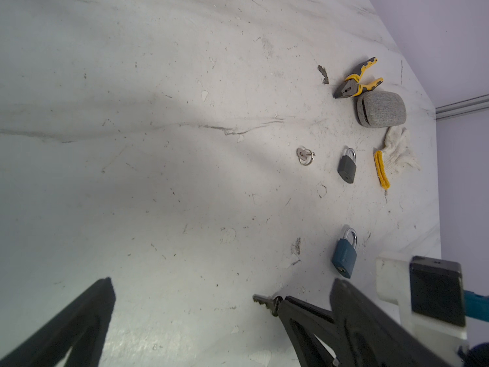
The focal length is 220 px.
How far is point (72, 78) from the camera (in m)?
0.155
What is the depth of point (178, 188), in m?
0.190
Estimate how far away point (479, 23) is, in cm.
49.6
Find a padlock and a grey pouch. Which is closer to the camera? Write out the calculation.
Padlock: at (347, 168), depth: about 33.2 cm
Grey pouch: at (382, 110), depth: about 36.9 cm
Depths: 33.2 < 36.9
Closer to the camera: padlock
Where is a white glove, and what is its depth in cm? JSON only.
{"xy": [392, 158], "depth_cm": 43.2}
